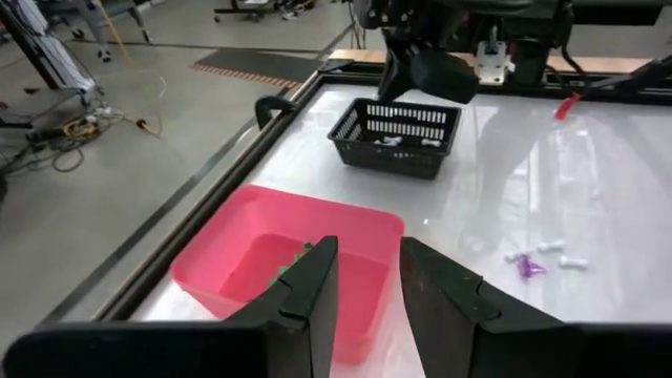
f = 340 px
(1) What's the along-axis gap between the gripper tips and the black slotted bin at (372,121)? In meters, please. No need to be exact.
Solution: 0.43 m
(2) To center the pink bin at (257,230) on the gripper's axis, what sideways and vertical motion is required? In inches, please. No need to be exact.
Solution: 4 in to the left, then 5 in down
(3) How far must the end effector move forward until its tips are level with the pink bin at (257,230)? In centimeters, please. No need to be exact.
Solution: 26 cm
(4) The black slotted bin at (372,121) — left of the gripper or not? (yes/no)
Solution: no
